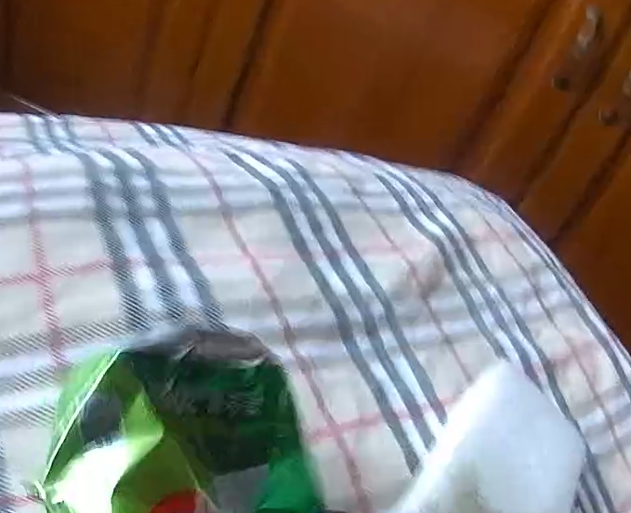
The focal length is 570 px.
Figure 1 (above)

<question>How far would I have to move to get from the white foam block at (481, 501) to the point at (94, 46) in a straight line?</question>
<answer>approx. 33.7 inches</answer>
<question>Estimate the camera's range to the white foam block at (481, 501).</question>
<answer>approx. 5.7 inches</answer>
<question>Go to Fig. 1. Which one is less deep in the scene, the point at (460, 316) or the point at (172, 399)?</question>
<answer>the point at (172, 399)</answer>
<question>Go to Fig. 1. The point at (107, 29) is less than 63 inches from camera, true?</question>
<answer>yes</answer>
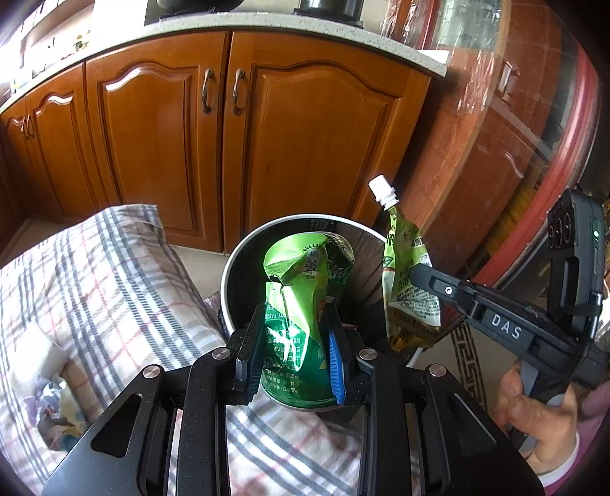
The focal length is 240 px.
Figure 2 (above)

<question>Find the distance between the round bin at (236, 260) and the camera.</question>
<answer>approx. 8.5 inches</answer>
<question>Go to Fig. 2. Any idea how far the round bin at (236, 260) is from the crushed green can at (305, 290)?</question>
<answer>approx. 5.3 inches</answer>
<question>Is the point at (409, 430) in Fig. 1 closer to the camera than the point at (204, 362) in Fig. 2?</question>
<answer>no</answer>
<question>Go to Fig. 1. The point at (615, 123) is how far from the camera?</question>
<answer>approx. 23.7 inches</answer>
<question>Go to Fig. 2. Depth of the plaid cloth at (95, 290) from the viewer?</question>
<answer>approx. 6.8 inches</answer>
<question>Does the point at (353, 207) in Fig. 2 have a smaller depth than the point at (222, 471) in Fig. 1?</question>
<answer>no</answer>
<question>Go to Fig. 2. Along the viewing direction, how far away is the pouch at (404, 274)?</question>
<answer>approx. 6.5 inches</answer>
